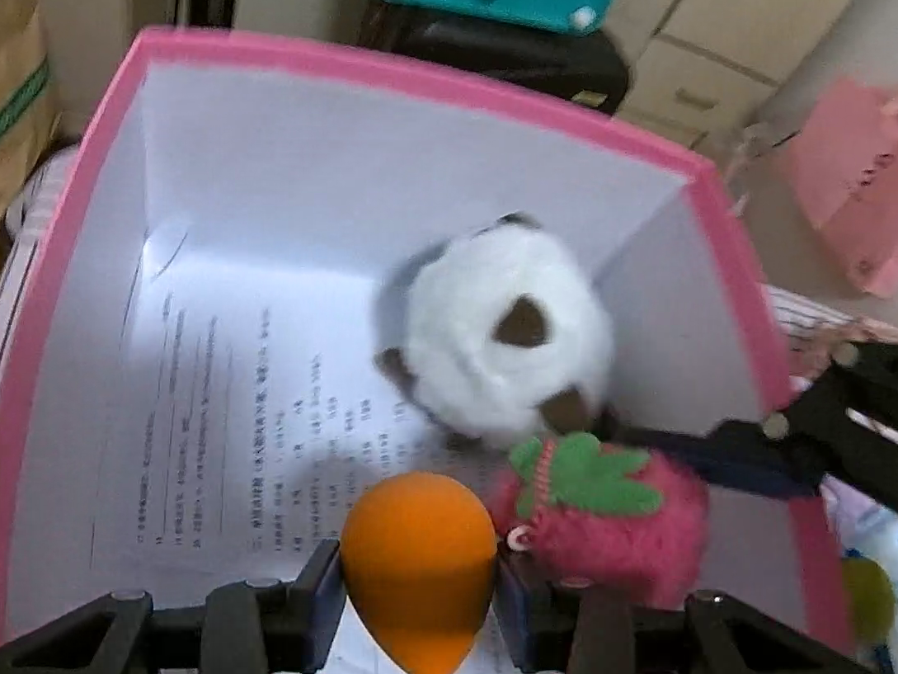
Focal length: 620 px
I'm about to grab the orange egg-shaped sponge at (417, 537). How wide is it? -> Just about 37 millimetres.
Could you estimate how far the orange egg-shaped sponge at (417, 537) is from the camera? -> Somewhere near 126 millimetres.
